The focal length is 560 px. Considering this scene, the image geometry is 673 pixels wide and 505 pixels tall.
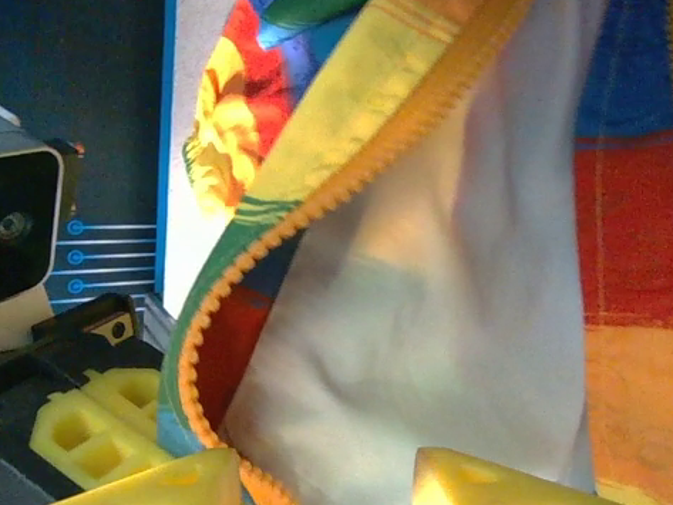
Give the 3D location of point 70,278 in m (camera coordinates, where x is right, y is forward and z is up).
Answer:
(-0.321, 0.658, -0.031)

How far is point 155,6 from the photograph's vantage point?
2.110ft

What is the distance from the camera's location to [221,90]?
1.597ft

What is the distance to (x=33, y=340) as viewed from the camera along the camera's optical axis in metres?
0.17

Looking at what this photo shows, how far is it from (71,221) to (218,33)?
0.30 meters

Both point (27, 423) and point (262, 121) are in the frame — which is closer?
point (27, 423)

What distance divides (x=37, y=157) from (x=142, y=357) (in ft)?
0.20

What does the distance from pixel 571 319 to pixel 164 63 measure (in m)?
0.59

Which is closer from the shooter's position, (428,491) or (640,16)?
(428,491)

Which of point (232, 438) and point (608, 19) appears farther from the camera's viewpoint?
point (608, 19)

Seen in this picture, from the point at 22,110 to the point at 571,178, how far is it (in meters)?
0.60

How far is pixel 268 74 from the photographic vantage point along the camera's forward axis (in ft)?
1.43

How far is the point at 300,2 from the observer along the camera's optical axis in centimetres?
35.5

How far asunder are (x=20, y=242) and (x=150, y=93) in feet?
1.88

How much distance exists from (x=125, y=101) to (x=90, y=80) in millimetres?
45

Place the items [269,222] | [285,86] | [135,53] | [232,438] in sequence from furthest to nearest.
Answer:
[135,53]
[285,86]
[232,438]
[269,222]

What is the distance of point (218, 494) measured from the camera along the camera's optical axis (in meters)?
0.08

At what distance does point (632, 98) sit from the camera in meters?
0.17

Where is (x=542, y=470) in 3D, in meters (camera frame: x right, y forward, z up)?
(0.067, 0.181, -0.071)

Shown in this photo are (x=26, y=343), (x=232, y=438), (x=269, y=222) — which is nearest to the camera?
(x=269, y=222)

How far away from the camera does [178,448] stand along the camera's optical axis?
0.13 m

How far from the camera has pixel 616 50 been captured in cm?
17.8

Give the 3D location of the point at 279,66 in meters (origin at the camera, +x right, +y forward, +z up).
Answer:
(-0.043, 0.424, 0.141)
